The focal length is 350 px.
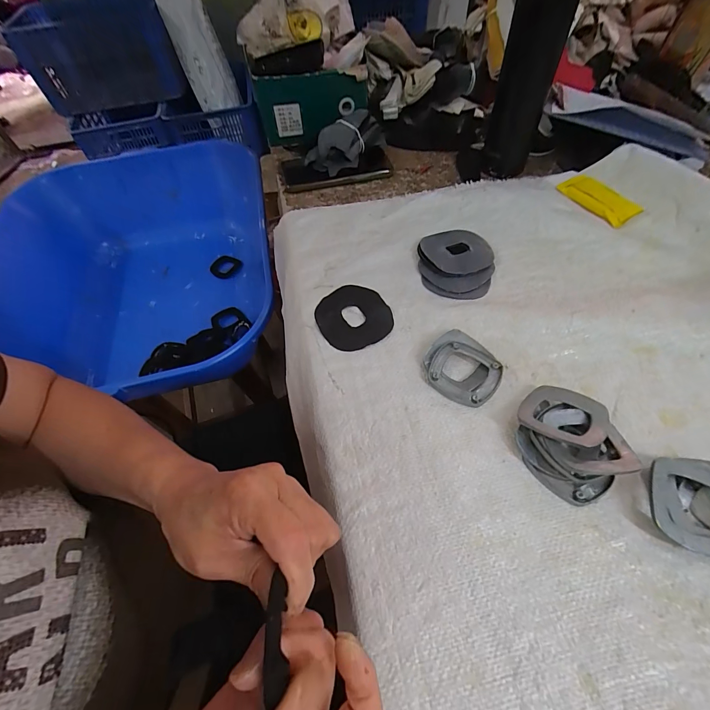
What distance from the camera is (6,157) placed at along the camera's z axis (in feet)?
6.045

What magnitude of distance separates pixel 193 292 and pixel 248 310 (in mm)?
140

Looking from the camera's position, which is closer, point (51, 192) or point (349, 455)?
point (349, 455)

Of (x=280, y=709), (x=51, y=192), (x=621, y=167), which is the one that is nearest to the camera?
(x=280, y=709)

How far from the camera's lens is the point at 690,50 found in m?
0.532

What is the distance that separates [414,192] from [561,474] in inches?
16.15

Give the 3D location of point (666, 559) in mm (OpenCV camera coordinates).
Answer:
(220, 144, 246)

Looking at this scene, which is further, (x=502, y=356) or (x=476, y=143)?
(x=476, y=143)

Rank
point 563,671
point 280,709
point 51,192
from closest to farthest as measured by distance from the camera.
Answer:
1. point 280,709
2. point 563,671
3. point 51,192

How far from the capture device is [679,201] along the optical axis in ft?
1.400

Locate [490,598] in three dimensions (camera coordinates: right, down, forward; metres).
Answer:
(0.092, 0.166, 0.237)

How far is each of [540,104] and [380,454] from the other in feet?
1.652

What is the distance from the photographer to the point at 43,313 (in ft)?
2.428

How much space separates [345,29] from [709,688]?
933 mm

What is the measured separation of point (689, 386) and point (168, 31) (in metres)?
1.989

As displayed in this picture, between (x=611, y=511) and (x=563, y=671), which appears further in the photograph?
(x=611, y=511)

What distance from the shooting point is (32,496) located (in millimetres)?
195

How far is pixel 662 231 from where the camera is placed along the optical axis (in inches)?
17.12

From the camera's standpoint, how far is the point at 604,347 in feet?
1.116

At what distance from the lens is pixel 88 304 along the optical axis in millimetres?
753

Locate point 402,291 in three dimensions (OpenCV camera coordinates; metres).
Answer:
(0.054, -0.072, 0.396)

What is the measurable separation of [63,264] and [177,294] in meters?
0.249

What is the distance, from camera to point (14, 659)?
164 mm
